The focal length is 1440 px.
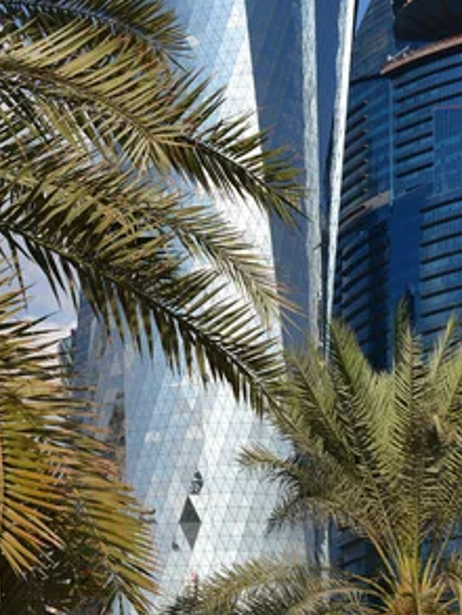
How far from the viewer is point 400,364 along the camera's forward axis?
17236 millimetres

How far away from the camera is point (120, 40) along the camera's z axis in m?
8.63

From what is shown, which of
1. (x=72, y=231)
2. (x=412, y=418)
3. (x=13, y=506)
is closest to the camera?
(x=13, y=506)

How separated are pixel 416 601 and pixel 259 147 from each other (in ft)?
32.3

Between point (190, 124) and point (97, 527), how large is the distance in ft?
7.56

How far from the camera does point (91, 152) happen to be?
831 cm

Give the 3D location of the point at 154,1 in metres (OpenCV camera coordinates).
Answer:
(-0.49, -1.96, 9.11)

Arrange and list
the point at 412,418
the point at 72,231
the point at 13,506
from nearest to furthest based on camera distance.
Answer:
the point at 13,506
the point at 72,231
the point at 412,418

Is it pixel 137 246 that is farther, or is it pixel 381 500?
pixel 381 500

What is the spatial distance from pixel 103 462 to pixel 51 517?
1.73ft

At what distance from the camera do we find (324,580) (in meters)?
18.3

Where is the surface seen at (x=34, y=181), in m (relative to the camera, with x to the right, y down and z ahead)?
(-1.10, -0.71, 8.10)

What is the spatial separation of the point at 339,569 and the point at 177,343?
1074 cm

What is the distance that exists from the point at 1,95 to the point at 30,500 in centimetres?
249

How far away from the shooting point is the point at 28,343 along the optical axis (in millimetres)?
7825

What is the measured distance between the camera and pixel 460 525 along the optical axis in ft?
60.4

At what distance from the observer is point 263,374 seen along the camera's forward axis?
8.67 meters

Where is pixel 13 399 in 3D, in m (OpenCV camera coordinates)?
(-1.12, 0.47, 7.49)

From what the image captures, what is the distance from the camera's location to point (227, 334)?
856cm

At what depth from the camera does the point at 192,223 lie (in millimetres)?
8363

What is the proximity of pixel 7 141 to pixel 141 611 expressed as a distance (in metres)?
2.83

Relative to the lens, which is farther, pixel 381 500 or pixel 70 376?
pixel 381 500

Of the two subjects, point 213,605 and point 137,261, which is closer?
point 137,261
